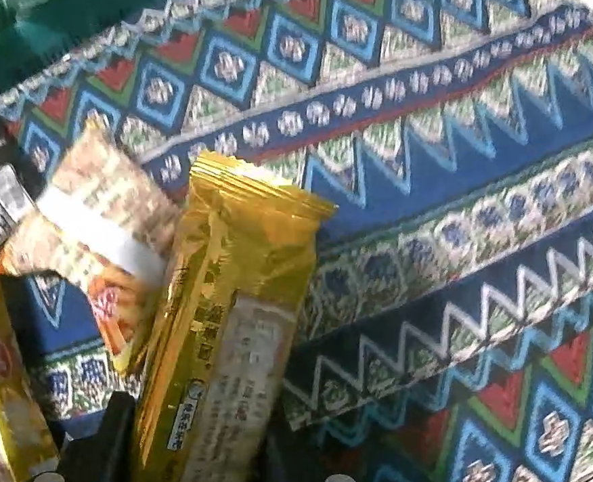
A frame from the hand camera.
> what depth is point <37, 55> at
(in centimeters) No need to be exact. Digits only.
29
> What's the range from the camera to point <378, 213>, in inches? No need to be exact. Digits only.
7
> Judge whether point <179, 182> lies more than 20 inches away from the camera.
Nope.
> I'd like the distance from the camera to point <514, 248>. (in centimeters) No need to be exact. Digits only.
16
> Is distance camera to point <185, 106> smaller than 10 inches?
Yep.
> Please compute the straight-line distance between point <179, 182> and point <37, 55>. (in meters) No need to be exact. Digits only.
0.25
